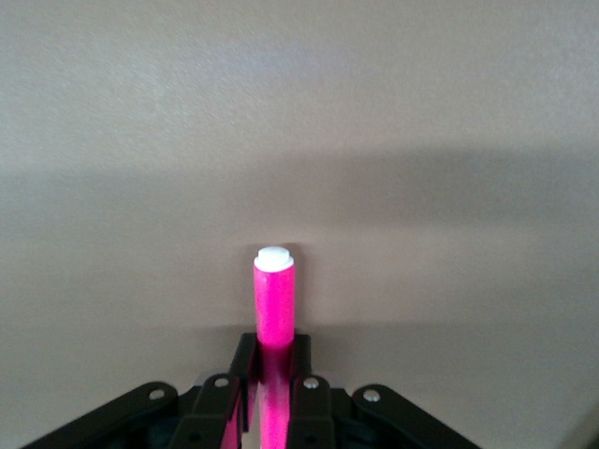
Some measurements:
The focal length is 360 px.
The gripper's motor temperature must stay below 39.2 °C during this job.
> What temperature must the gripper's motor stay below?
The gripper's motor must stay below 39.2 °C.
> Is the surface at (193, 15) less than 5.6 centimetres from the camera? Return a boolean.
false
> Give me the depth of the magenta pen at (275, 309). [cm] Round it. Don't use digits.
fourteen centimetres
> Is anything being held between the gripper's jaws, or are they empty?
Something is held between them
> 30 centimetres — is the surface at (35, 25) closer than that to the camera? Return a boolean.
true
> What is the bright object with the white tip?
A pink marker or pen-like stick
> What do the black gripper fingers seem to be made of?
Black plastic or metal, with screws
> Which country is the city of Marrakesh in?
Morocco
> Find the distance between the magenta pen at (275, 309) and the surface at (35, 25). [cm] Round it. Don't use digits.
fourteen centimetres
